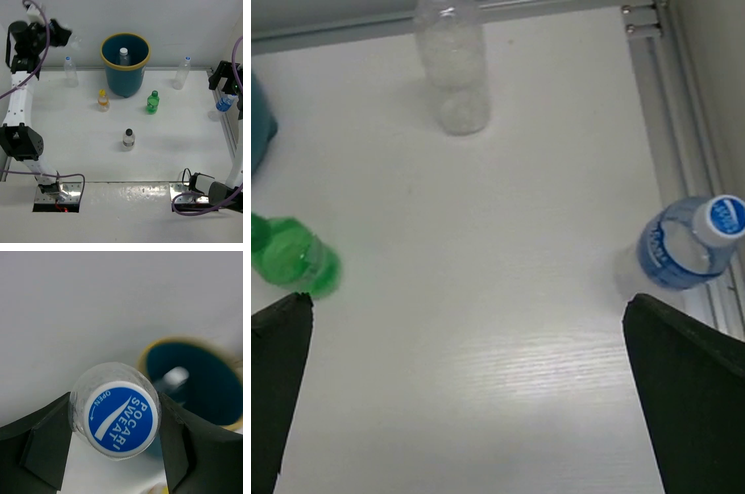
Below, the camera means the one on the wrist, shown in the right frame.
the green bottle at column 286, row 253 offset from fingertips along pointing direction: 20 cm
the green bottle at column 286, row 253 left/right of gripper: Left
